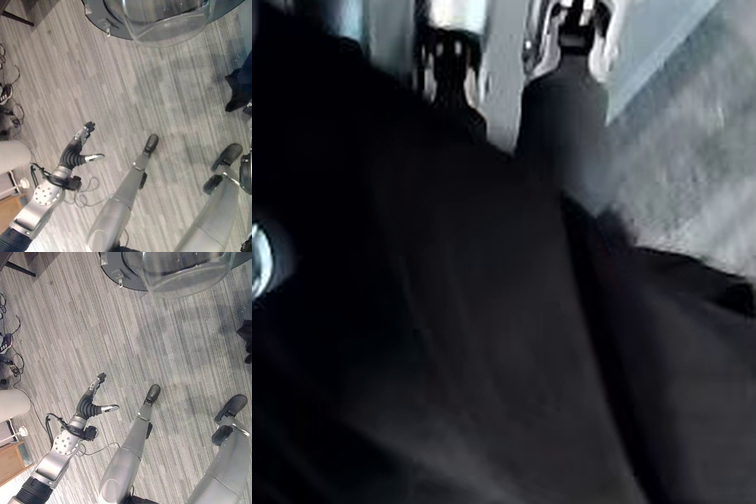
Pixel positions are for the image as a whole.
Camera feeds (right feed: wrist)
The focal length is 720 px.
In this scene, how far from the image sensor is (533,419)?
0.309ft

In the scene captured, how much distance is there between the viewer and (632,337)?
0.316 ft

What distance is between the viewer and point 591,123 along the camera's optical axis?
124mm

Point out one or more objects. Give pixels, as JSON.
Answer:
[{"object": "black laundry", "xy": [437, 426]}]

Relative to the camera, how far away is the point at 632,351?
0.10m

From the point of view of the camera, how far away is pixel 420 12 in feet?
0.38

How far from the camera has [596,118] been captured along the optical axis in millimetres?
125

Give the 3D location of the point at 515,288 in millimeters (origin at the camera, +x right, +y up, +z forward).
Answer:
(1, -5, 95)

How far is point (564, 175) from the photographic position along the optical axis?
0.12 metres

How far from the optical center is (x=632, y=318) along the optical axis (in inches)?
3.80

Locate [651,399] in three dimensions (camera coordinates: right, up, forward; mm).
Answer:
(18, -19, 97)
